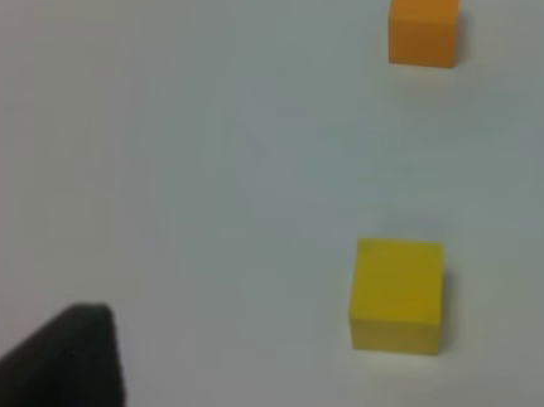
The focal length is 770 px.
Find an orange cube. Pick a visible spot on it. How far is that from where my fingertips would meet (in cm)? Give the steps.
Where the fingertips would meet: pixel (375, 329), depth ≈ 12.0 cm
Orange cube: pixel (425, 19), depth ≈ 37.1 cm
Forward = object depth − fingertip depth = 37.1 − 12.0 = 25.1 cm
Right of the fingertips ≈ 2.9 cm
Down from the fingertips ≈ -8.7 cm
Distance = √(forward² + right² + down²) = √(25.1² + 2.9² + (-8.7)²) = 26.7 cm
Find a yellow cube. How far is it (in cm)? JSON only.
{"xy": [396, 296], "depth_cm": 28.8}
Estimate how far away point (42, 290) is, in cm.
32.4
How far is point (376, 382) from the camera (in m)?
0.30
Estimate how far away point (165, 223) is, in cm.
34.2
